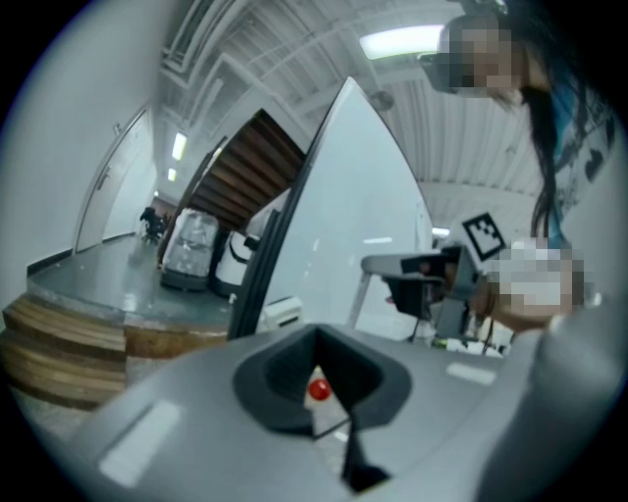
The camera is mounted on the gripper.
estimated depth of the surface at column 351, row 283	14.1 inches.
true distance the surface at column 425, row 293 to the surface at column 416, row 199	30.5 inches.
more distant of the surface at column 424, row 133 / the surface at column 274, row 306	The surface at column 424, row 133.
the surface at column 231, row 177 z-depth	84.3 inches.
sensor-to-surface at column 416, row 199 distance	27.8 inches.
